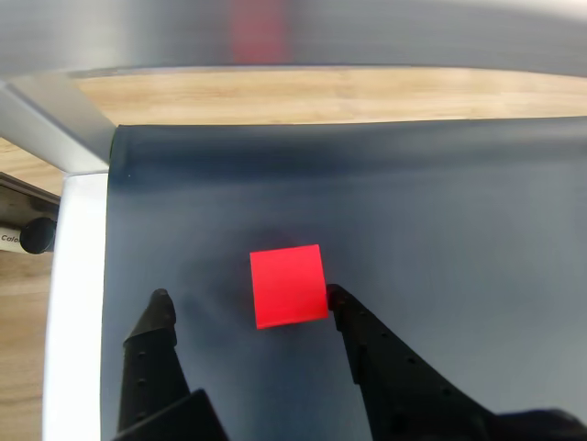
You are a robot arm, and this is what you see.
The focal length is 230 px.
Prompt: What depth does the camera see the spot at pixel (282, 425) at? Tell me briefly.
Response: Relative to the camera, the spot at pixel (282, 425) sits at a depth of 12.9 cm.

